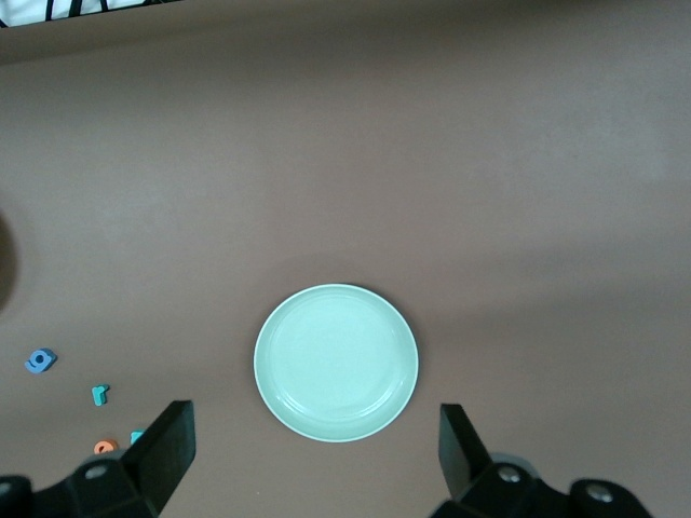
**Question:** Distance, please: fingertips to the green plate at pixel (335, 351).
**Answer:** 362 millimeters

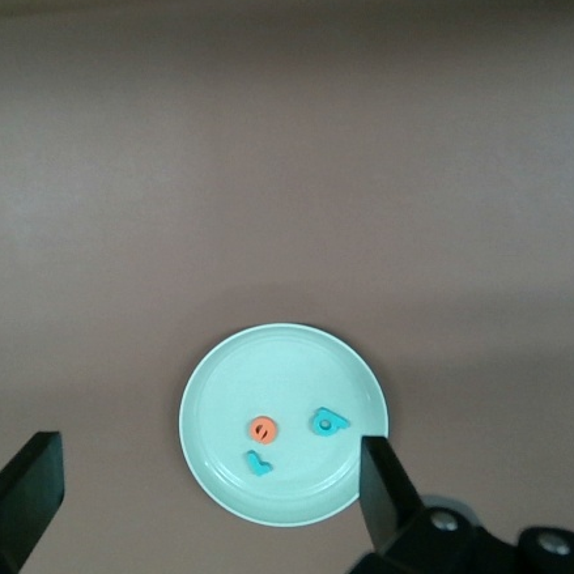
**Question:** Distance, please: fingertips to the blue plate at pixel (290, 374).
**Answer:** 339 millimeters

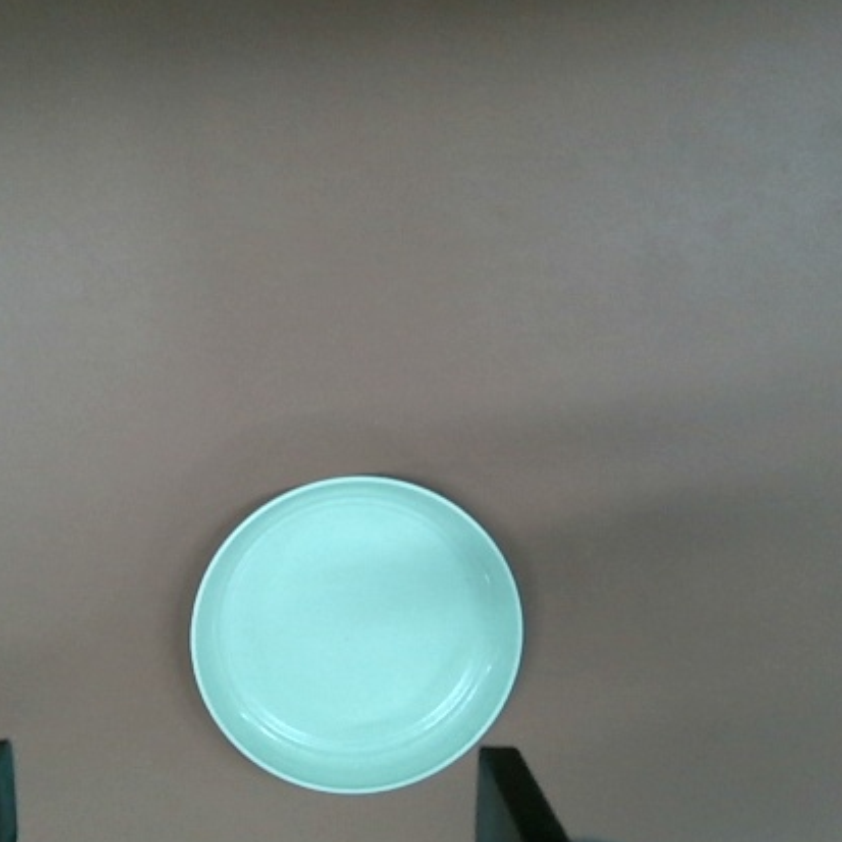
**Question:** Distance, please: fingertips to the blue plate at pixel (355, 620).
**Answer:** 328 millimeters

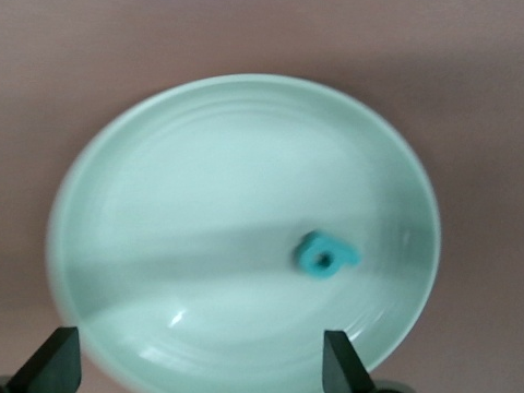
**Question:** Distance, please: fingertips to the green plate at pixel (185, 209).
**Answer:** 80 millimeters

